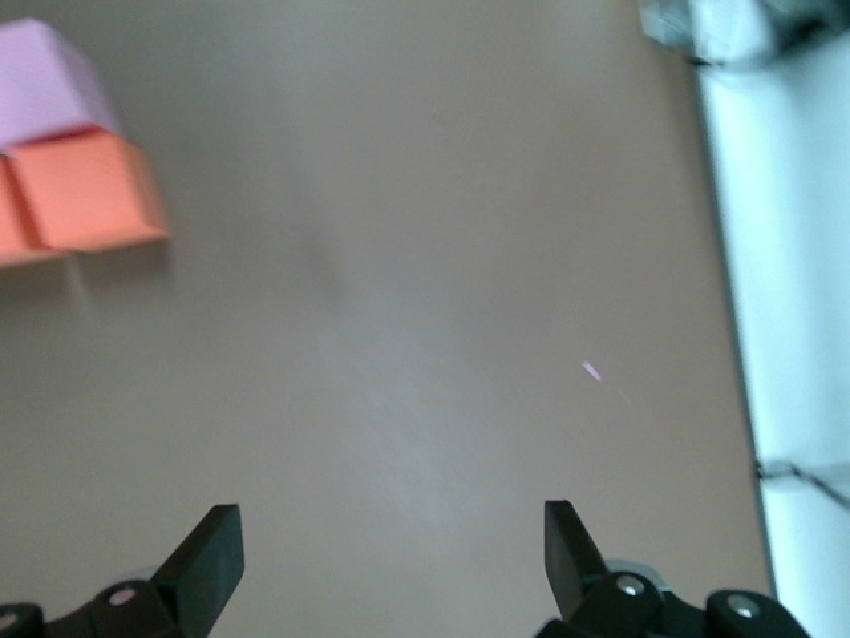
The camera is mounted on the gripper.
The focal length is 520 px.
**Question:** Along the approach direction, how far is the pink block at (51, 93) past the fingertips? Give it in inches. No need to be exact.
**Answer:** 7 in.

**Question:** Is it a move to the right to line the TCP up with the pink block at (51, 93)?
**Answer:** No.

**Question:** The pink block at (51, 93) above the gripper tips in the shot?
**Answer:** Yes.

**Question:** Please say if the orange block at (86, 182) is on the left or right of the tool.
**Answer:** Left.

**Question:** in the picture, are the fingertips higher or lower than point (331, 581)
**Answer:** Higher.

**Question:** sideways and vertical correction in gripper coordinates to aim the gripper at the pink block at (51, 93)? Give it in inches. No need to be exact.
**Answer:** 9 in to the left, then 7 in up.

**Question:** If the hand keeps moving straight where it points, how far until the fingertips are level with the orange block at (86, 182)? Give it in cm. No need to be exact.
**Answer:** 19 cm.

